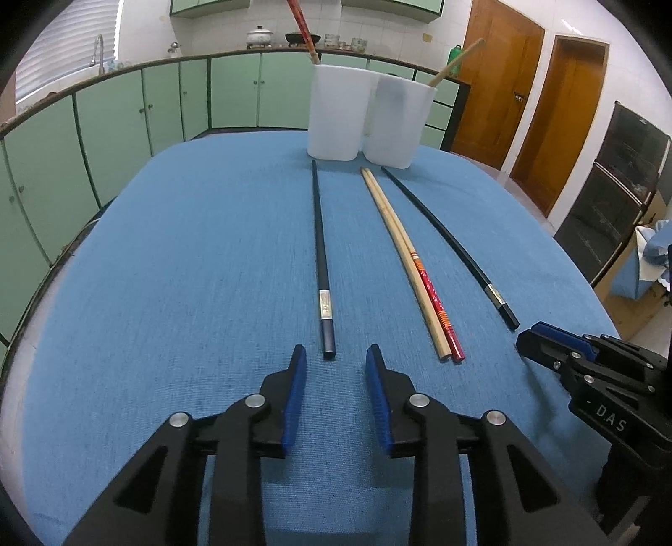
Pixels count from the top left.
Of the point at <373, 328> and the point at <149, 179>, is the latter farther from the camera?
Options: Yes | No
Yes
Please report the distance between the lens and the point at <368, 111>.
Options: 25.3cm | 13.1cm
25.3cm
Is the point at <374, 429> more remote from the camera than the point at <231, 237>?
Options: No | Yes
No
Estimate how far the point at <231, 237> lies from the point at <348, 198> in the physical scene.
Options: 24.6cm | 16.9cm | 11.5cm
11.5cm
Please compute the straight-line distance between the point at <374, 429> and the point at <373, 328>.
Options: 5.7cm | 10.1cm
5.7cm
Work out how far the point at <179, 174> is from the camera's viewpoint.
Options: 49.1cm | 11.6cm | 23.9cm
23.9cm
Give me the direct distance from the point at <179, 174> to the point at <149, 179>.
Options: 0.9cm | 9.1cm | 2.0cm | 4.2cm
4.2cm
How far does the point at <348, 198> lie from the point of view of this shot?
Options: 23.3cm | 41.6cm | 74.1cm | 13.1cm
23.3cm
